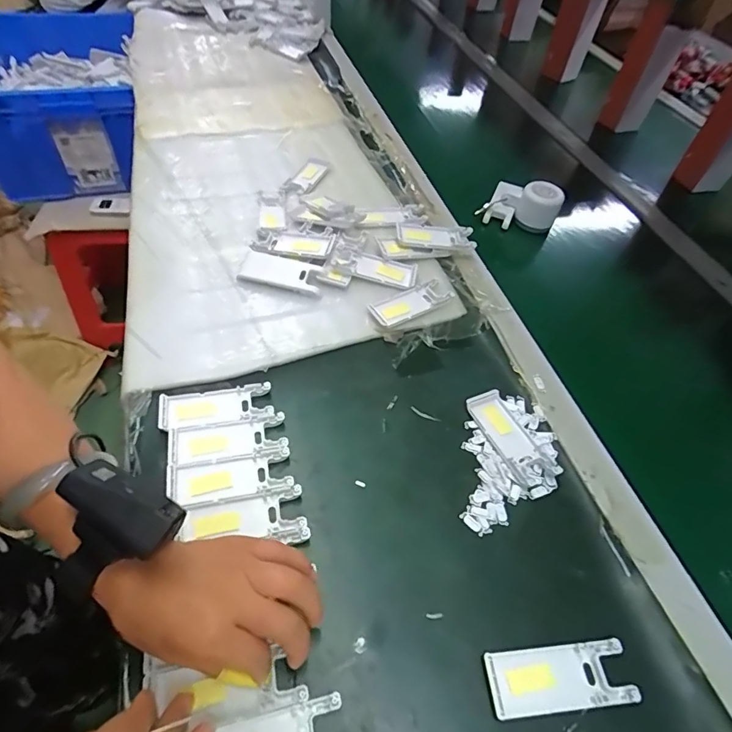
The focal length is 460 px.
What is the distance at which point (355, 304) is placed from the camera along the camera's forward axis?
0.553 meters

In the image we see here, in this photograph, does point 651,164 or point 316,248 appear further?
point 651,164

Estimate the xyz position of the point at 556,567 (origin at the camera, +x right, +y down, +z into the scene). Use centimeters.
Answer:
(16.0, 16.9, 38.9)

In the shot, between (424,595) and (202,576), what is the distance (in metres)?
0.177

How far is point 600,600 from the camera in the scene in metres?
0.372

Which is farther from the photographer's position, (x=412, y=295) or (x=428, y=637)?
(x=412, y=295)

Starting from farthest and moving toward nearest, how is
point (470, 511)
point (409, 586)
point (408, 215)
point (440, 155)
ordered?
point (440, 155), point (408, 215), point (470, 511), point (409, 586)

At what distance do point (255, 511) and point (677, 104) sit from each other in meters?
1.234

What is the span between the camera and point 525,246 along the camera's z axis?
0.689m

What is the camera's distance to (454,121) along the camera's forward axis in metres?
1.337

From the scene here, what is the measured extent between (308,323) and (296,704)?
0.348 meters

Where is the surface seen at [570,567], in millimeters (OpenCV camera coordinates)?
(172, 169, 389)

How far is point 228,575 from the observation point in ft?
0.966

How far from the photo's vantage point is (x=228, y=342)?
498 millimetres

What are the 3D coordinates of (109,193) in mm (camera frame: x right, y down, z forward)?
(-571, -385, 1033)

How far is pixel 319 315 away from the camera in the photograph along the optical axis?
538 mm

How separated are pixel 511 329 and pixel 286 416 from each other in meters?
0.288

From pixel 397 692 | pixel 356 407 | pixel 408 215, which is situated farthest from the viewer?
pixel 408 215

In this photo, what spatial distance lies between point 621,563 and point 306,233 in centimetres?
49.3

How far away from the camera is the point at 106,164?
1.023 metres

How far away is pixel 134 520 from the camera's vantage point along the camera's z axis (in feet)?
0.888

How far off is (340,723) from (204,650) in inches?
4.73

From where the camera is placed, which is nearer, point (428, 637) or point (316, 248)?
point (428, 637)
